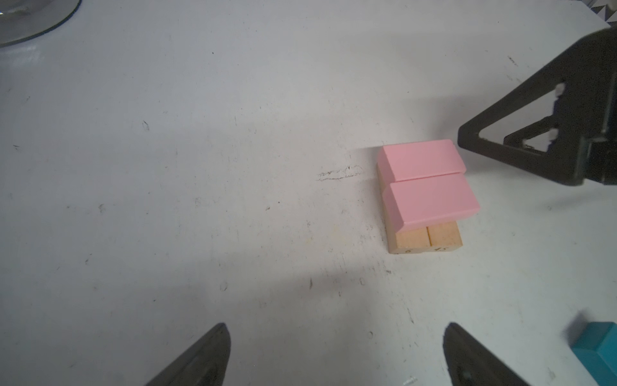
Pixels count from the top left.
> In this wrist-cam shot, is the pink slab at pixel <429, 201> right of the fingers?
yes
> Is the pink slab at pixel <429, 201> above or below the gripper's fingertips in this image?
above
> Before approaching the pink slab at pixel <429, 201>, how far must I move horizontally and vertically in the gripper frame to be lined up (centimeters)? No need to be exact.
7 to the right; 3 up
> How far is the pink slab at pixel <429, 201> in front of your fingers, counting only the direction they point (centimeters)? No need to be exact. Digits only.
7
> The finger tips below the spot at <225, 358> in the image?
no
